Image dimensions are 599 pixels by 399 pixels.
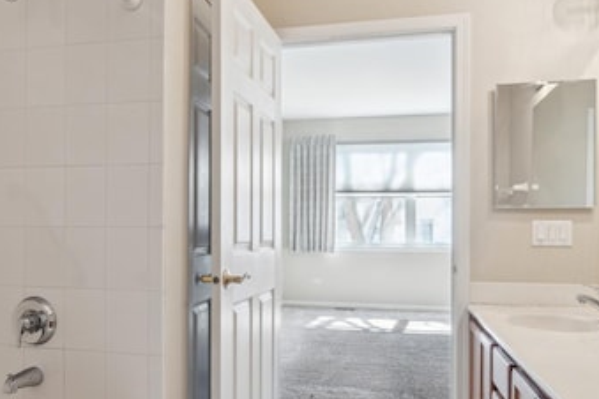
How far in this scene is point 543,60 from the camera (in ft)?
8.08

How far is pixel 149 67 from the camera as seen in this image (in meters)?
1.68

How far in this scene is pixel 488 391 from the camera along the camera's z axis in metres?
1.88

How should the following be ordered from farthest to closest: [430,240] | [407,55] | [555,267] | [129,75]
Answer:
[430,240]
[407,55]
[555,267]
[129,75]

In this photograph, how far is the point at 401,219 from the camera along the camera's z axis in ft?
23.5

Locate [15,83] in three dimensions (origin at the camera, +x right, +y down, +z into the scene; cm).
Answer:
(-95, -38, 177)

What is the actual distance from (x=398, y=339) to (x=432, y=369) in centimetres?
109

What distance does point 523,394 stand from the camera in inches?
54.5

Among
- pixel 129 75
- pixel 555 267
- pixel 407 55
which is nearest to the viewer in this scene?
pixel 129 75

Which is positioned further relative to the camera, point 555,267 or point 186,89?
point 555,267

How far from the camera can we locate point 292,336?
5.26 meters

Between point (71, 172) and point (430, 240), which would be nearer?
point (71, 172)

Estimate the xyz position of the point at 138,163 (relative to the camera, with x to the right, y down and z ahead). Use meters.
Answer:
(-0.51, -0.11, 1.65)

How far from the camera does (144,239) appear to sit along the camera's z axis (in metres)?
1.62

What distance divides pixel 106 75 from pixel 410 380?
3067mm

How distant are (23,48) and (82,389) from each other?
115 centimetres

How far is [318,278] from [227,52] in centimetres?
566

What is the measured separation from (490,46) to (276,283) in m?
1.43

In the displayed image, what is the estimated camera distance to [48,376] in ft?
5.38

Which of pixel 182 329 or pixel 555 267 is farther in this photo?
pixel 555 267

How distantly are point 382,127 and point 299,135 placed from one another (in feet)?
3.67

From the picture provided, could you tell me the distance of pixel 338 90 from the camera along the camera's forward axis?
5975mm

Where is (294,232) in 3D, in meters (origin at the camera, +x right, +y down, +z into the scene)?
(-0.08, 0.48, 7.30)
